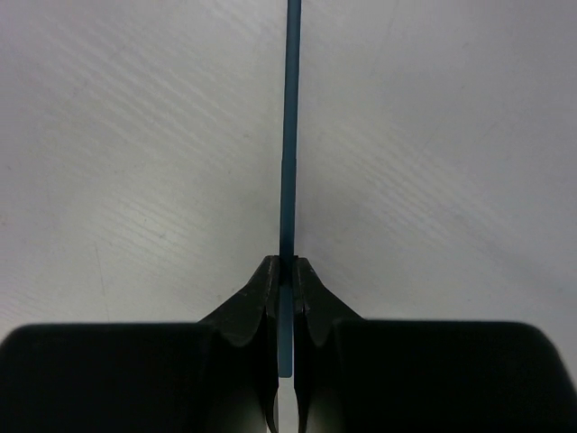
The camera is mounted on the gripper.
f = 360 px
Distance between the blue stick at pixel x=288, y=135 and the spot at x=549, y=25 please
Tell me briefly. approx 11.1 cm
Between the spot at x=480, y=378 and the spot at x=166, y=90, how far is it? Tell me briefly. Estimated: 14.2 cm.
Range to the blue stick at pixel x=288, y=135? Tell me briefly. Roughly 14.7 cm from the viewpoint.
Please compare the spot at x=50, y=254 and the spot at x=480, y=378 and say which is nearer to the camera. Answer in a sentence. The spot at x=480, y=378 is in front.
